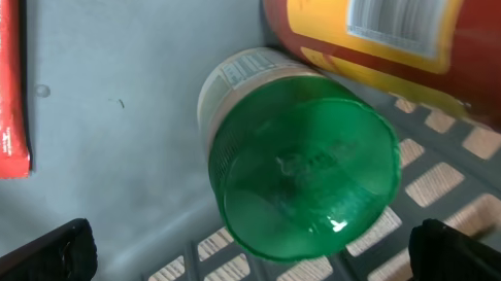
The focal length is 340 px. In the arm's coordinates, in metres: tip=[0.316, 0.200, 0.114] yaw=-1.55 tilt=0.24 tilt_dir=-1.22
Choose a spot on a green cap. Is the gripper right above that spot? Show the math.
Green cap: at (303, 159)
Where the gripper would land: (244, 205)
Error right in the image ≈ 0.019 m
Error up in the image ≈ 0.015 m
Image right, in the arm's axes = (cos(yaw), sin(yaw)) = (cos(-1.55), sin(-1.55)) = (0.021, -1.000)
Image up, in the arm's axes = (-sin(yaw), cos(yaw)) = (1.000, 0.021)
Move = error right · image right + error up · image up = 0.019 · (0.021, -1.000) + 0.015 · (1.000, 0.021) = (0.015, -0.019) m
Goal = tip + move = (0.316, 0.200) + (0.015, -0.019) = (0.331, 0.181) m
Distance to move = √(0.015² + (-0.019)²) = 0.024 m
Lined up (within 0.02 m)? 0.024 ≥ 0.02, so no
